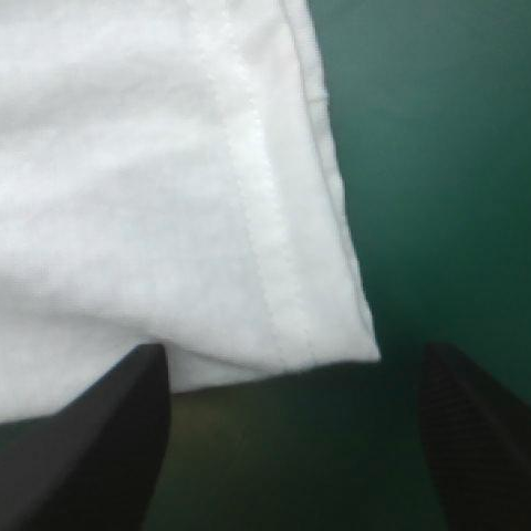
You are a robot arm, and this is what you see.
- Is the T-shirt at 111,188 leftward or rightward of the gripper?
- Should be left.
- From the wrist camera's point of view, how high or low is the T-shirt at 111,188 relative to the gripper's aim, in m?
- Around 0.042 metres up, I think.
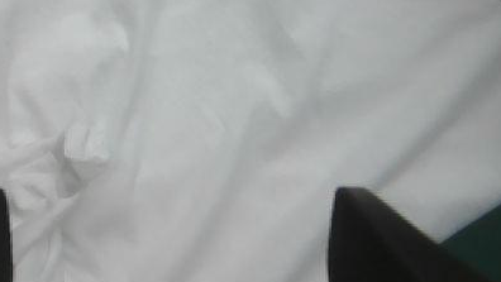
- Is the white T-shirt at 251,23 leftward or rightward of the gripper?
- Should be right.
